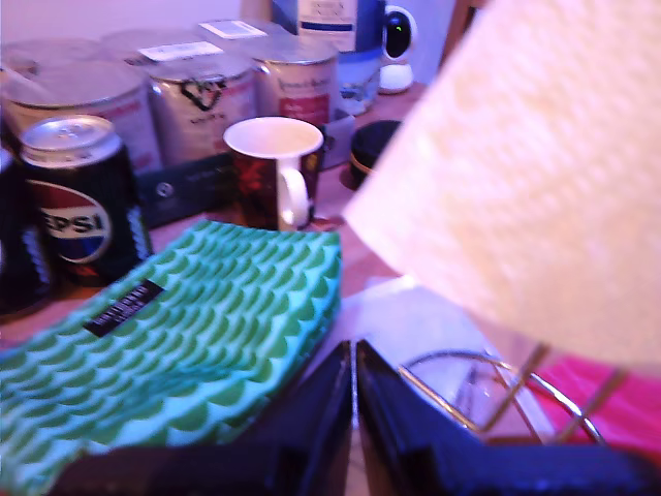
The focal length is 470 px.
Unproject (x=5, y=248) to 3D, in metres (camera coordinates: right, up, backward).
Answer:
(-0.211, 0.003, -0.298)

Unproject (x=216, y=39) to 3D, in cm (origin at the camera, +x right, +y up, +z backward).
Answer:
(-12.7, 22.3, -49.1)

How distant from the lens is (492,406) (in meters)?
0.284

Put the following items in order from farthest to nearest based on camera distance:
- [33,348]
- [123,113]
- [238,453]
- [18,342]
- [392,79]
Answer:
[392,79]
[123,113]
[18,342]
[33,348]
[238,453]

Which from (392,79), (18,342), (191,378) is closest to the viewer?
(191,378)

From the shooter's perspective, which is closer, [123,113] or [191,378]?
[191,378]

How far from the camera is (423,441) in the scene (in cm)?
8.0

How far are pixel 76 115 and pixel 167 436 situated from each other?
0.237m

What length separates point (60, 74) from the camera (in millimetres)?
377

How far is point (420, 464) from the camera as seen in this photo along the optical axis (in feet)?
0.202

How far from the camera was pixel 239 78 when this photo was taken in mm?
409

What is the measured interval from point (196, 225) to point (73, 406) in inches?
6.92

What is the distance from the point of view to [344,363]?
0.114m

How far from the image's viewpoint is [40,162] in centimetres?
29.0

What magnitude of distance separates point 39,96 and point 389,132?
310mm

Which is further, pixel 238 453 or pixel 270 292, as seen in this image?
pixel 270 292

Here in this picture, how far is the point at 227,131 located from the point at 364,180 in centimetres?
15.2

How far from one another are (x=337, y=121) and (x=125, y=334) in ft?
1.020

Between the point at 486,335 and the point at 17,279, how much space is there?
32.2cm

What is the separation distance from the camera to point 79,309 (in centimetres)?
31.3

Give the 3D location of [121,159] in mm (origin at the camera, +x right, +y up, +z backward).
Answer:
(-145, 63, -315)

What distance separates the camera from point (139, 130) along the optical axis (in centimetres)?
38.1
